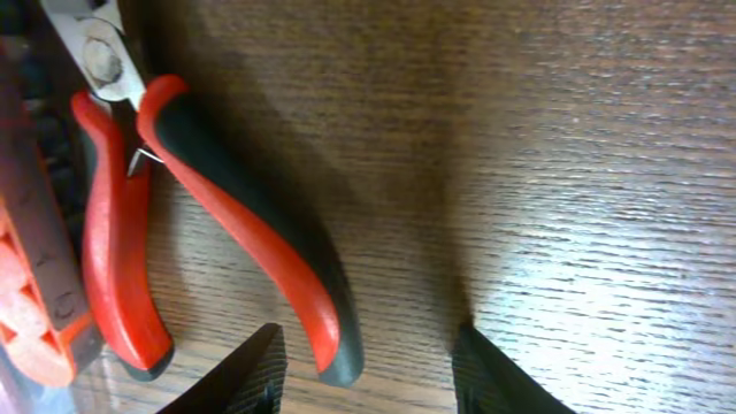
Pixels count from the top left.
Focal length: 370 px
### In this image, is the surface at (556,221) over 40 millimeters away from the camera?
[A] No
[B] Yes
[B] Yes

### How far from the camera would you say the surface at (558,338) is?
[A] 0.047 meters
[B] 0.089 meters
[B] 0.089 meters

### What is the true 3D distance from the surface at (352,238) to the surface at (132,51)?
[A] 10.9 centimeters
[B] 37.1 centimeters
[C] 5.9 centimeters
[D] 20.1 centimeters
[C] 5.9 centimeters

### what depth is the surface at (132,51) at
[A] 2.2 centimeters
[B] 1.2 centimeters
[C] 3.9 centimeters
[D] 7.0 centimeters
[D] 7.0 centimeters

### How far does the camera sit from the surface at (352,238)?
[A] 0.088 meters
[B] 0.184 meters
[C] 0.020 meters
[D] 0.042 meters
[A] 0.088 meters

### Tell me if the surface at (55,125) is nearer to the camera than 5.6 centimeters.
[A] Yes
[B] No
[B] No

